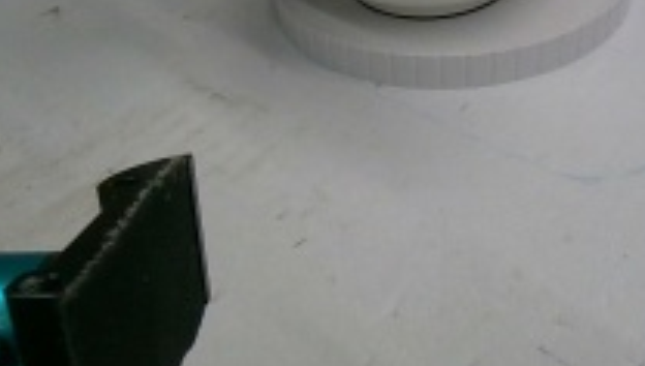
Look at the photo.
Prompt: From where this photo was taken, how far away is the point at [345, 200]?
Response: In this image, the depth of the point at [345, 200] is roughly 0.231 m.

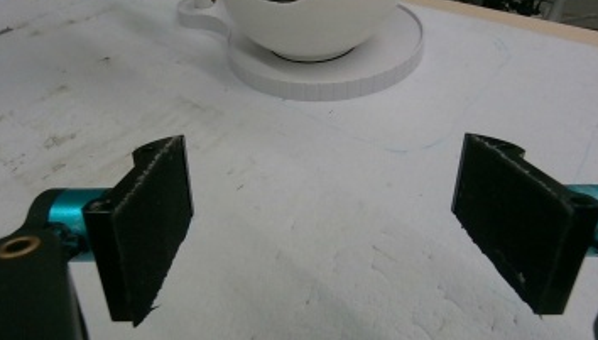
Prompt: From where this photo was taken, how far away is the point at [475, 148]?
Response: In this image, the depth of the point at [475, 148] is roughly 0.100 m.

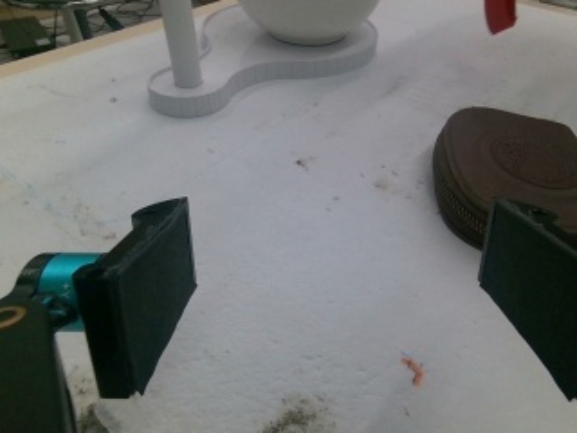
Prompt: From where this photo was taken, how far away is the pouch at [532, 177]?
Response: In this image, the depth of the pouch at [532, 177] is roughly 0.195 m.

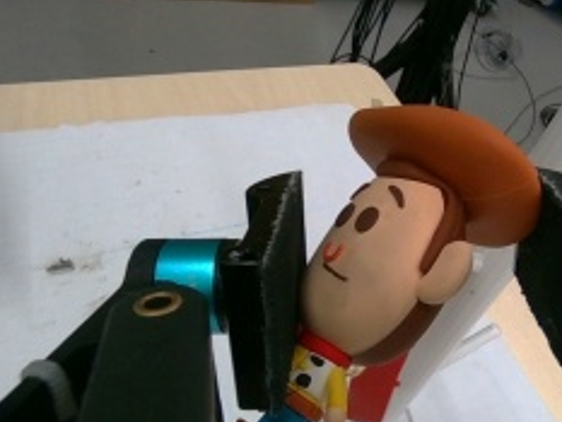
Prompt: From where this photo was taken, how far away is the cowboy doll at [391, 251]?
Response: In this image, the depth of the cowboy doll at [391, 251] is roughly 0.094 m.

